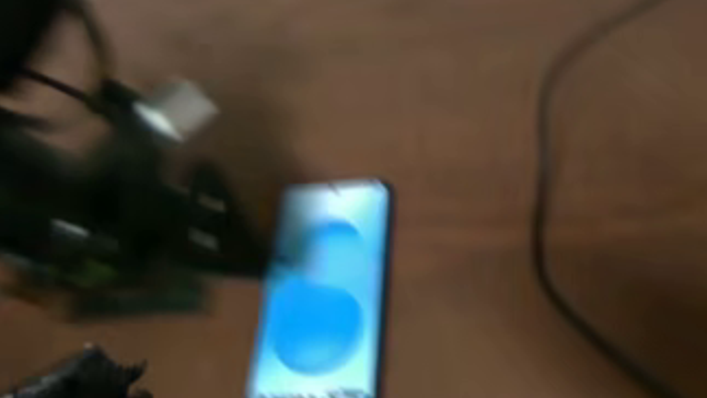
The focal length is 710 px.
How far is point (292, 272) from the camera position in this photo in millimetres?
463

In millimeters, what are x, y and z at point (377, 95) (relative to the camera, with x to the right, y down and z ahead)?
(20, -80, 543)

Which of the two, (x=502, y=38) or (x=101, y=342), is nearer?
(x=101, y=342)

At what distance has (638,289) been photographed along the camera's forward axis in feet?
1.30

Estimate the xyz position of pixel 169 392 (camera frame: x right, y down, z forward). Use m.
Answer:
(-0.106, 0.114, 0.450)

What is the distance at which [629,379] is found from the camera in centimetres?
37.0

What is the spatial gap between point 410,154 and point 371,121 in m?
0.05

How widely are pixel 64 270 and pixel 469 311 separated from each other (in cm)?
21.5

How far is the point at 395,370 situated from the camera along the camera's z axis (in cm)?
41.5

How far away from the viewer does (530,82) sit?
1.670 feet

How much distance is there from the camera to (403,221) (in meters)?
0.47

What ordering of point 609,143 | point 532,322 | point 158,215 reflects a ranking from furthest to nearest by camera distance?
point 609,143 → point 532,322 → point 158,215

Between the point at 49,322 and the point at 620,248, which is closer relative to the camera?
the point at 620,248

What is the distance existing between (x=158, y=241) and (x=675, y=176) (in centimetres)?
30.7

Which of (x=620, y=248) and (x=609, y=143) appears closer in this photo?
(x=620, y=248)

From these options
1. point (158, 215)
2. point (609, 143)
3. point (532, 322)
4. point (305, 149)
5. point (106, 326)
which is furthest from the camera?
point (305, 149)

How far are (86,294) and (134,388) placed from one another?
0.350 ft

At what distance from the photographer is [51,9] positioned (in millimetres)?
343

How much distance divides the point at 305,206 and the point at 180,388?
0.13 meters

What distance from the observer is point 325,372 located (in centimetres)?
41.8

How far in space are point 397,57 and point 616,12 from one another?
0.18 metres

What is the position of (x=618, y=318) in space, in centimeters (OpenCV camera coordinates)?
(15.1, 6.8, 39.1)

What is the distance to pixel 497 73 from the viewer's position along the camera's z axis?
52.2 centimetres
